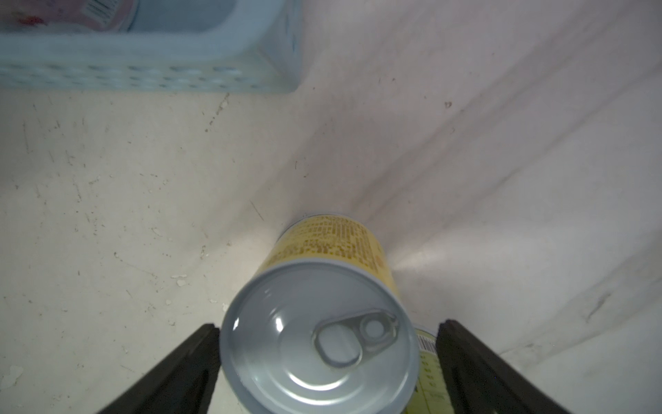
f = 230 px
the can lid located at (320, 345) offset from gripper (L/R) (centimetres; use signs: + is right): -0.3
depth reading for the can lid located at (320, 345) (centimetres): 8.9
